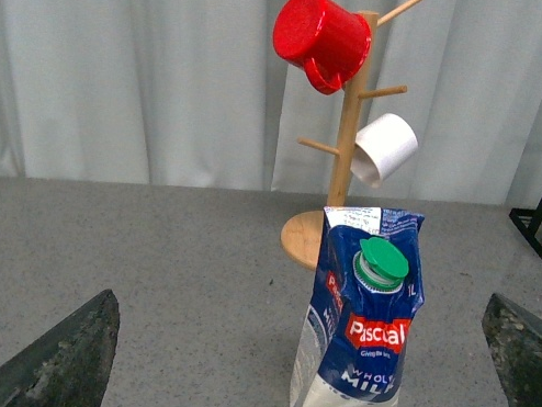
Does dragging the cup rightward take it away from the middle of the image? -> yes
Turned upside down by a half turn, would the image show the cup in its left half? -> yes
